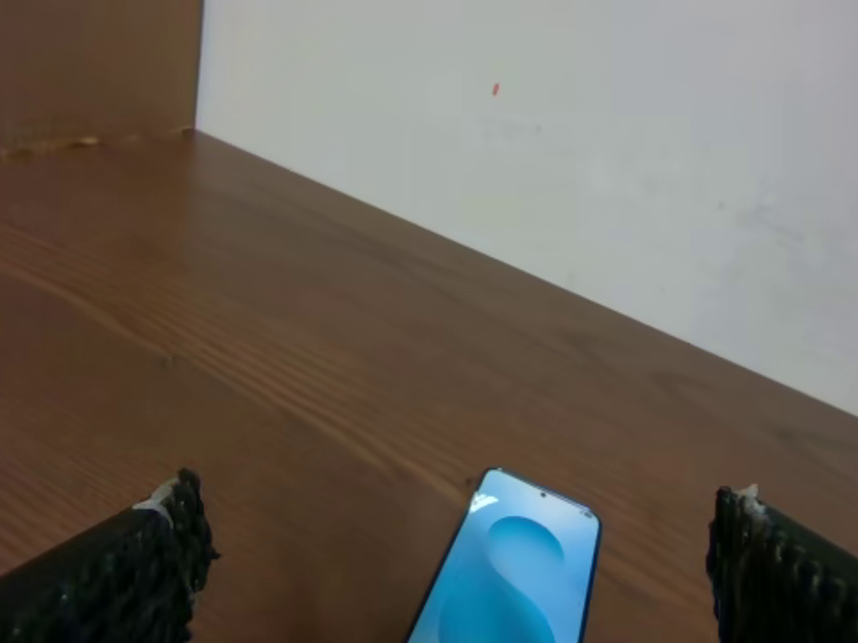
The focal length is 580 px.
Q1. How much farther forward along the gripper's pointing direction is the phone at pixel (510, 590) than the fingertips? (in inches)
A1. 4.9

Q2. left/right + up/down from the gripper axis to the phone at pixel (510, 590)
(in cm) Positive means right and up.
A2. [2.2, -17.0]

